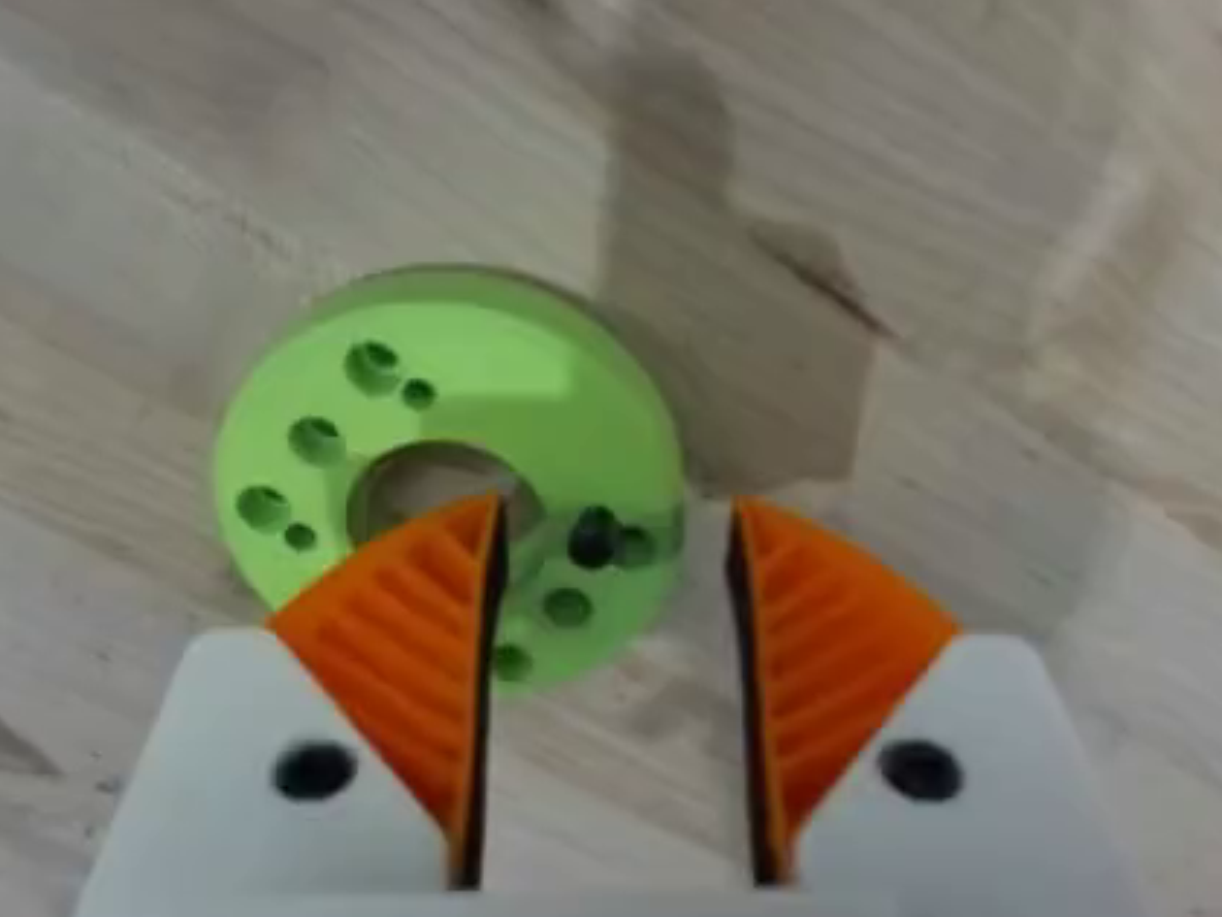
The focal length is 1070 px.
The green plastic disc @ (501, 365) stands 2 centimeters high.
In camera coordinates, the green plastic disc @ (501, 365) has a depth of 18 centimeters.
